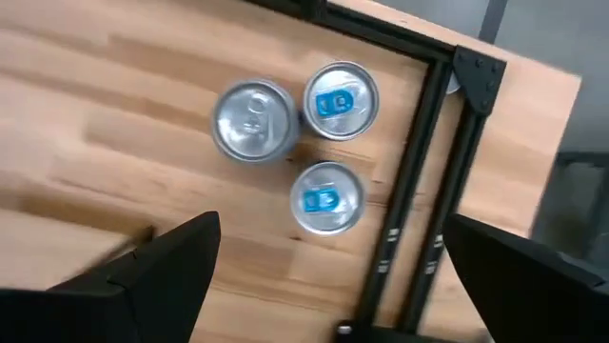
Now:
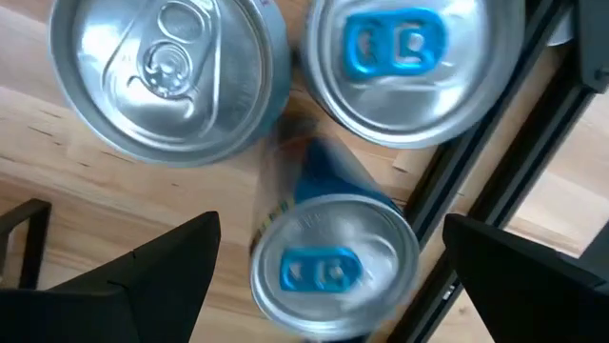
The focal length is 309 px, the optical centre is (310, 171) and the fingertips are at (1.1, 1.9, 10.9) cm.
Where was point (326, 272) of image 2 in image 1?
[324, 199]
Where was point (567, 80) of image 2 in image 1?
[467, 112]
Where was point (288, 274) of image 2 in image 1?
[307, 203]
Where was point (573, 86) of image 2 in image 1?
[470, 115]
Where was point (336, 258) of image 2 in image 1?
[327, 193]
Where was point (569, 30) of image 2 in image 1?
[457, 83]
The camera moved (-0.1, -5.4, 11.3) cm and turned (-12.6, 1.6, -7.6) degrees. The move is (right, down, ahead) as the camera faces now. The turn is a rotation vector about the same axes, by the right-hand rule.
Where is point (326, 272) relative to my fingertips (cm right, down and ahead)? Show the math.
Same point in image 1: (324, 199)
Lens distortion: small
With the camera's turn undone = (324, 199) rotated by (12.6, -1.6, 7.6) degrees = (316, 132)
Disparity in y = 132 − 272 = -140 px
Pixels from centre = 132 − 171 = -39 px
Depth = (focal length × move down − pixels from centre × move ahead) ÷ disparity = (309 × (-5.4) − (-39) × 11.3) ÷ (-140) = (-1668.6 − (-440.7)) ÷ (-140) = -1227.9 ÷ (-140) = 8.8 cm
Right of the camera = (x − centre x) × depth ÷ focal length = (326 − 310) × 8.8 ÷ 309 = 0.5 cm
Down from the camera = (y − centre y) × depth ÷ focal length = (272 − 171) × 8.8 ÷ 309 = 2.9 cm
Offset = (right, down, depth) − fingertips = (0.5, 2.9, 8.8) − (1.1, 1.9, 10.9) = (-0.6, 1.0, -2.1) cm
Between the fingers? yes
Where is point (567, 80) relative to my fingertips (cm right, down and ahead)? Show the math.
Same point in image 1: (467, 112)
Lens distortion: small
With the camera's turn undone = (467, 112) rotated by (12.6, -1.6, 7.6) degrees = (477, 61)
Disparity in x = 477 − 567 = -90 px
Pixels from centre = 477 − 310 = 167 px
Depth = (focal length × move right − pixels from centre × move ahead) ÷ disparity = (309 × (-0.1) − 167 × 11.3) ÷ (-90) = (-30.9 − 1887.1) ÷ (-90) = -1918 ÷ (-90) = 21.3 cm
Right of the camera ≈ 18.0 cm
Down from the camera ≈ -6.4 cm
Offset = (right, down, depth) − fingertips = (18.0, -6.4, 21.3) − (1.1, 1.9, 10.9) = (16.9, -8.3, 10.4) cm
Between the fingers? no
